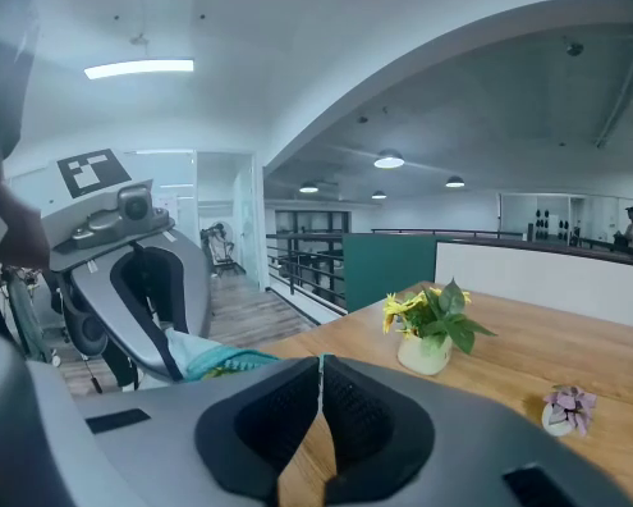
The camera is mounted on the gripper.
Query: Depth of the spot at [500, 215] from the viewer? Answer in m.
Result: about 4.02 metres
Query: I want the depth gap: how far behind the spot at [177, 371] is the spot at [449, 231]? Answer in m.
Result: about 4.83 metres
Query: Let me know the depth of the pouch at [220, 361]. Answer in m.
Result: about 0.07 metres
Query: how far between the spot at [338, 152] and the pouch at [220, 361]
Answer in m.
Result: about 4.91 metres
